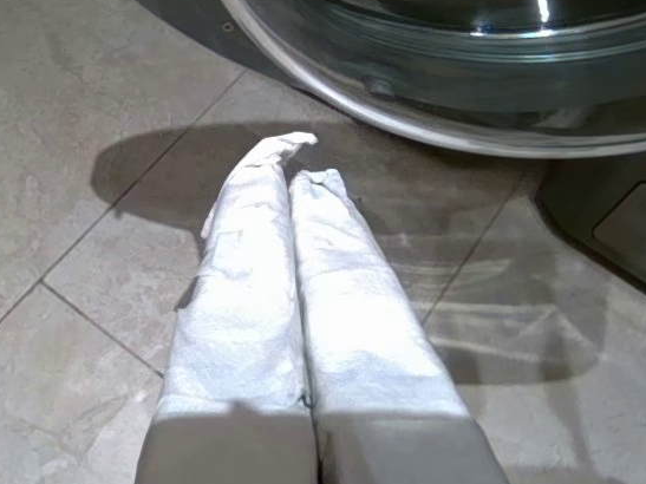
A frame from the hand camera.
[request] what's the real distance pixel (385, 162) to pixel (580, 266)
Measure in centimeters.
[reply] 22.7 cm
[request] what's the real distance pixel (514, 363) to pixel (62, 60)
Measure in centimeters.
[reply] 58.5 cm
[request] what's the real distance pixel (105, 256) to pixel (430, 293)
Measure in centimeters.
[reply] 33.0 cm
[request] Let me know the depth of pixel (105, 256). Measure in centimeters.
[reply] 75.2 cm
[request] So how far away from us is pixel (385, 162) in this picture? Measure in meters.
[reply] 0.857 m
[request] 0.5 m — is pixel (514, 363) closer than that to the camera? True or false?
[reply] false
